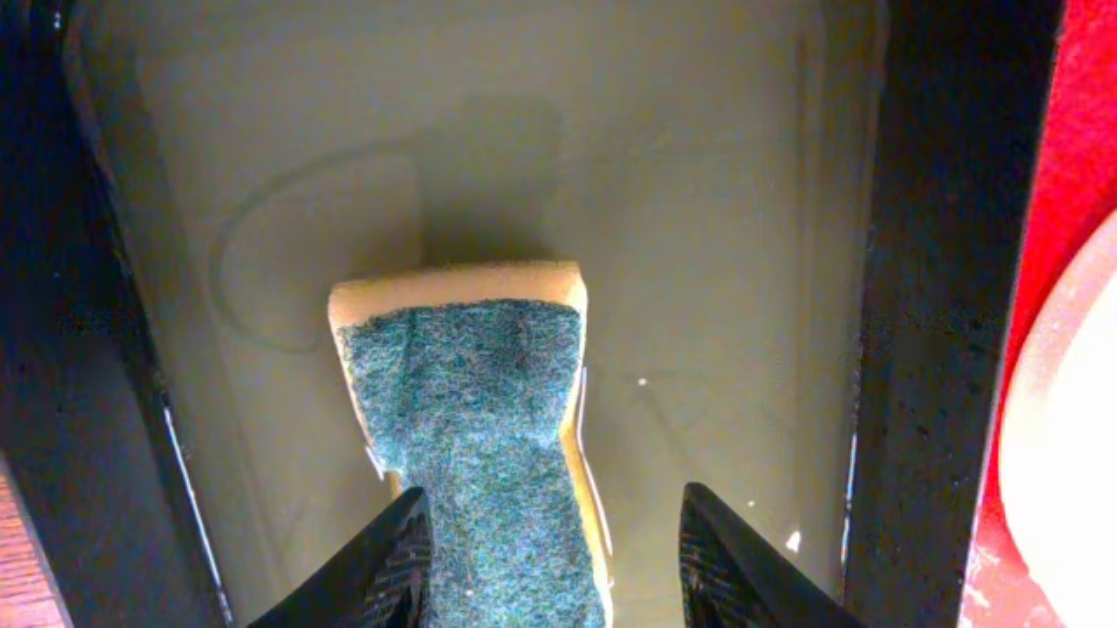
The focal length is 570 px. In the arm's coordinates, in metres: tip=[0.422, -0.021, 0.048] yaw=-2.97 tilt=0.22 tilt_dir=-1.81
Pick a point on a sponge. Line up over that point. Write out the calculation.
Sponge: at (480, 419)
Where the gripper would land: (543, 439)
Offset right in the picture ~ -0.013 m
Offset up in the picture ~ 0.006 m
Picture right, in the arm's axes = (cos(yaw), sin(yaw)) = (cos(-2.97), sin(-2.97)) = (-0.985, -0.171)
Picture up, in the arm's axes = (-sin(yaw), cos(yaw)) = (0.171, -0.985)
Move = offset right * picture right + offset up * picture up = -0.013 * (-0.985, -0.171) + 0.006 * (0.171, -0.985) = (0.014, -0.004) m
Goal = tip + move = (0.422, -0.021) + (0.014, -0.004) = (0.436, -0.025) m
Length of the move = sqrt(0.014**2 + (-0.004)**2) = 0.015 m
Lined up before the move (within 0.02 m)? 0.015 < 0.02, so yes
